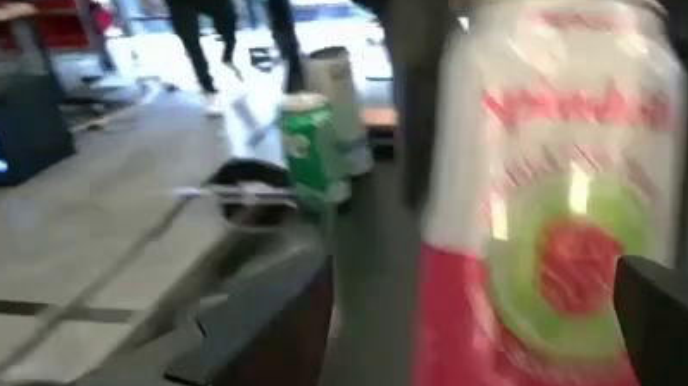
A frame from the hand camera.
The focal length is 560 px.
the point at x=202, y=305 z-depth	523 mm
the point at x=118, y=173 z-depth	3109 mm
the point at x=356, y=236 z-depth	585 mm
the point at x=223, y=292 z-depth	544 mm
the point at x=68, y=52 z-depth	4312 mm
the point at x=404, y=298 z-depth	480 mm
